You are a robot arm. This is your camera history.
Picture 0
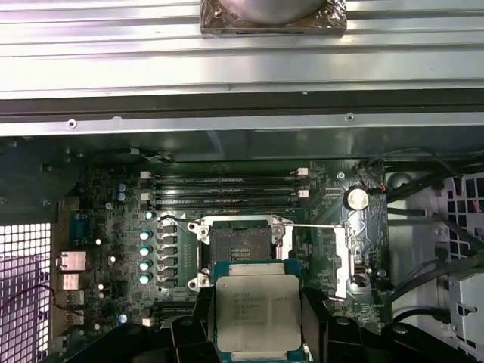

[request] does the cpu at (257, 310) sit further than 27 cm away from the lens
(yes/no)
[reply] No
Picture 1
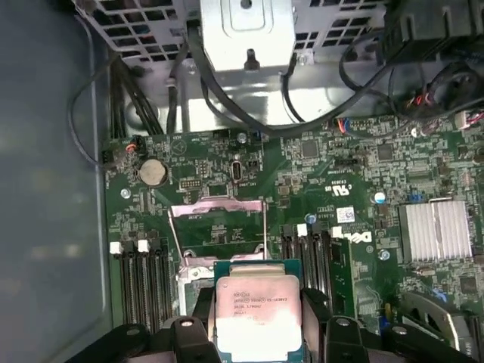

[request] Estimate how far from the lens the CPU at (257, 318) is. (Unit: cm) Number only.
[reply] 14.3
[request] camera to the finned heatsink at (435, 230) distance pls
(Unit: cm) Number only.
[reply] 21.9
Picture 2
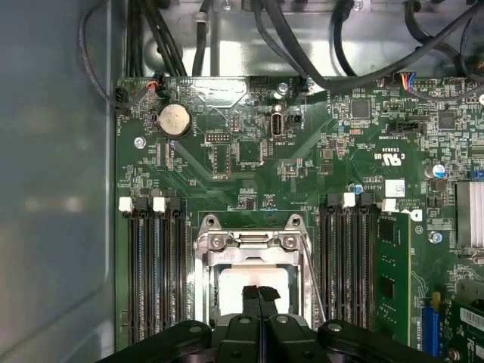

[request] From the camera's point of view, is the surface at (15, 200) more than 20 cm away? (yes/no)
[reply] No
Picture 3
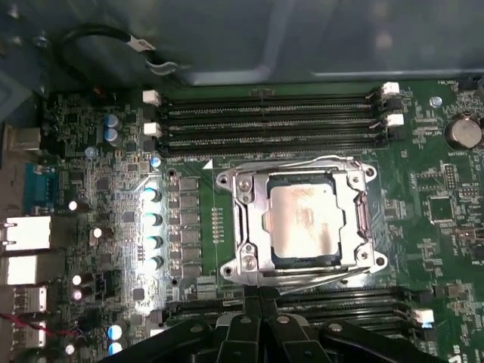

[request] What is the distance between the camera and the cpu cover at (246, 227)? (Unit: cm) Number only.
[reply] 18.0
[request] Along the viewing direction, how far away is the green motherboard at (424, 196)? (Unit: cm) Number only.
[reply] 19.3
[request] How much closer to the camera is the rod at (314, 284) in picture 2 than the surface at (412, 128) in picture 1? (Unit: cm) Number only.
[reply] 3.9
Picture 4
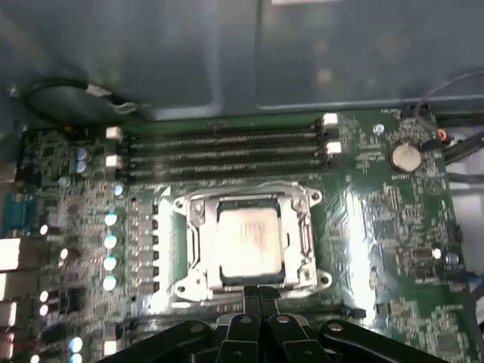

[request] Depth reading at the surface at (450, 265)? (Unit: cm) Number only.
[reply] 19.9
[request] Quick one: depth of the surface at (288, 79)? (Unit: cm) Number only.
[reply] 18.1
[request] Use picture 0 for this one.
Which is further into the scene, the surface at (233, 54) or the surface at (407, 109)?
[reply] surface at (233, 54)
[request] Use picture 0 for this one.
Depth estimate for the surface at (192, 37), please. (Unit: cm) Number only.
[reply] 33.7
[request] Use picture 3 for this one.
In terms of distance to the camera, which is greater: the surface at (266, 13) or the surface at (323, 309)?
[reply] surface at (323, 309)
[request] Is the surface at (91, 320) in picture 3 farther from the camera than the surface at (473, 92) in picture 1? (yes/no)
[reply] No
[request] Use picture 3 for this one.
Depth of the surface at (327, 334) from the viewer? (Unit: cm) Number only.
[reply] 10.4
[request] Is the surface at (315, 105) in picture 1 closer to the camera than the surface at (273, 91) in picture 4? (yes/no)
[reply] No
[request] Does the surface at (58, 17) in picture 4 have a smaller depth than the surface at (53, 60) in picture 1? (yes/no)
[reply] Yes
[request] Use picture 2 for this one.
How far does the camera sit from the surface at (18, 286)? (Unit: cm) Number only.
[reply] 11.5
